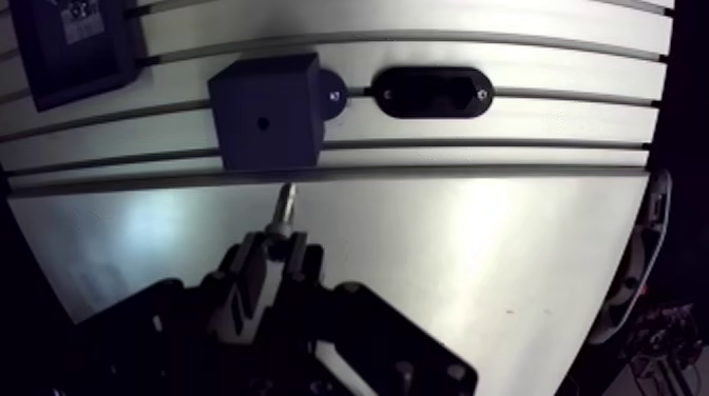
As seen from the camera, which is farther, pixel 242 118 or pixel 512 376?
pixel 512 376

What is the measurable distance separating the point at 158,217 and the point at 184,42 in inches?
7.57

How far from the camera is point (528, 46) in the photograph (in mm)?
310

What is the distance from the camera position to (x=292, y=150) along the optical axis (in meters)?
0.298

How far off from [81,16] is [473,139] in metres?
0.397

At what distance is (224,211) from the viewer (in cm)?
40.1

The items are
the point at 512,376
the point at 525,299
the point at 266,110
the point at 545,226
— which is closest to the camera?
the point at 266,110

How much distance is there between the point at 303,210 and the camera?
39.8 centimetres

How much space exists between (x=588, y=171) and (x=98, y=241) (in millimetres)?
568

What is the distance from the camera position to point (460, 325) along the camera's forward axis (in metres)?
0.481

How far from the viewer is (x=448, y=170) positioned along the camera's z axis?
1.237ft

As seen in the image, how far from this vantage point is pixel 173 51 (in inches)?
12.65

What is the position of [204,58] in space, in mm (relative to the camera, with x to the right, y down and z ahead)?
(-130, -134, 326)

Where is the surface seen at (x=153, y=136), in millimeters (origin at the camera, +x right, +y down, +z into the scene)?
(-197, -73, 367)

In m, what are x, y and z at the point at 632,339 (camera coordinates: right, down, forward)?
(1.542, 0.717, 1.730)

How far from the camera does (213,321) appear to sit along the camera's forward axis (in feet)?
0.360

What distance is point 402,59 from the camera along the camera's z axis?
324 mm

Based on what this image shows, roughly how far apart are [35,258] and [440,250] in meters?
0.557

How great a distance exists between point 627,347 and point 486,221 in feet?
6.810

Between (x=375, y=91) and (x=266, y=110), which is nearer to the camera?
(x=266, y=110)

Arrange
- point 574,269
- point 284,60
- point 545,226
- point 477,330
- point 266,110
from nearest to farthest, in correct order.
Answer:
point 266,110
point 284,60
point 545,226
point 574,269
point 477,330

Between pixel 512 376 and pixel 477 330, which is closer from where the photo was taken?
pixel 477 330

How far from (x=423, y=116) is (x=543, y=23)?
5.52 inches
